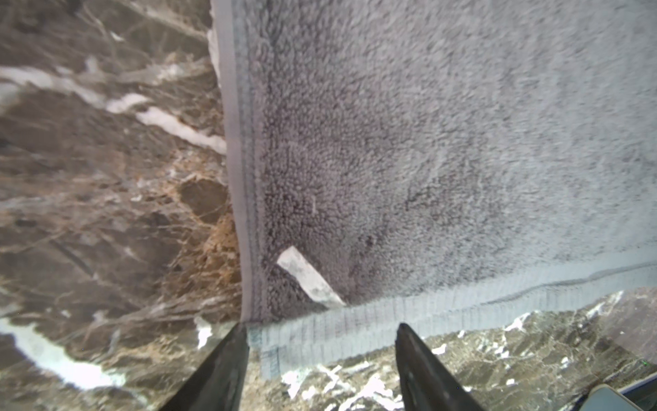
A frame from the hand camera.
Q: Estimate how far from the lens the grey towel at (441,134) is.
A: The range from the camera to the grey towel at (441,134) is 9.5 centimetres.
Q: How far is the grey towel at (441,134) displaced sideways from the gripper fingers?
A: The side offset from the fingertips to the grey towel at (441,134) works out to 5.2 centimetres right.
